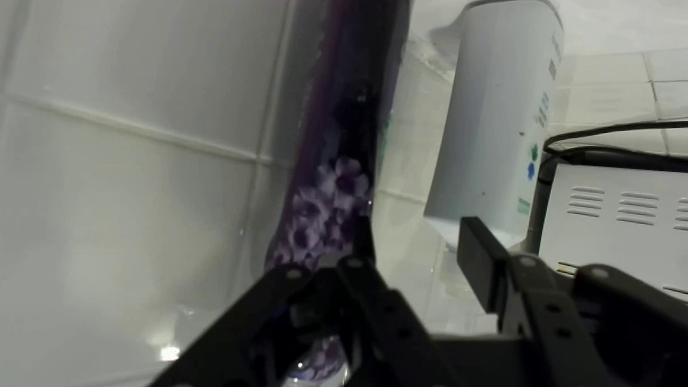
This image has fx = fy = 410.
Let me know whether the spot at pixel (503, 311) is farther from the camera than 19cm.
A. No B. Yes
A
Camera distance of the white pump bottle at (492, 117)?
A. 7cm B. 22cm C. 10cm D. 15cm
B
please estimate depth for the spot at pixel (189, 140)
A. 33cm B. 57cm C. 19cm
C
Estimate depth: the spot at pixel (674, 282).
A. 123cm B. 74cm C. 44cm
C
Could you estimate how far the spot at pixel (257, 234) is from the camera?
A. 246cm B. 23cm C. 112cm D. 51cm
B
The spot at pixel (643, 106) or the spot at pixel (240, 272), which one's closer?
A. the spot at pixel (643, 106) B. the spot at pixel (240, 272)
B
